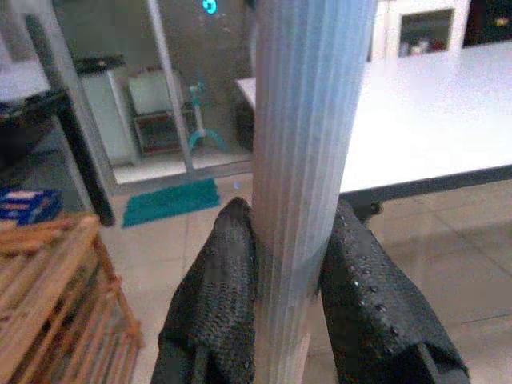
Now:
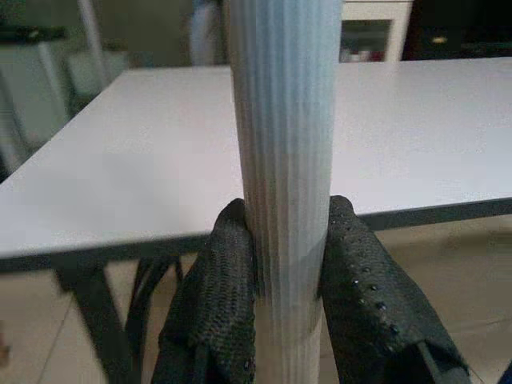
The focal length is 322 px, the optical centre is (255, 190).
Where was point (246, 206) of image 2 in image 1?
on the gripper
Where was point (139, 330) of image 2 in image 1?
hidden
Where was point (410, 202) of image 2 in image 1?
out of view
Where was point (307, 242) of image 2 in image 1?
moved
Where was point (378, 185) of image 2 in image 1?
out of view
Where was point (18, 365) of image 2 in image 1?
[150, 347]
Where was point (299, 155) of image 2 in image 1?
moved
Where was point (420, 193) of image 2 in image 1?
out of view
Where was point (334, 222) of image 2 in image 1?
on the gripper
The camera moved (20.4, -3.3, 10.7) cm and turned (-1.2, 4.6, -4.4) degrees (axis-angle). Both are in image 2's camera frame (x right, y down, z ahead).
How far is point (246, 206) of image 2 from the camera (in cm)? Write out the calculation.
Match in image 1: it moves with the camera, so can't triangulate
Depth ≈ 7.5 cm
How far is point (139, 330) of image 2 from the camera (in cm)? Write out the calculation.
Match in image 1: hidden, so can't triangulate
Depth ≈ 44.9 cm
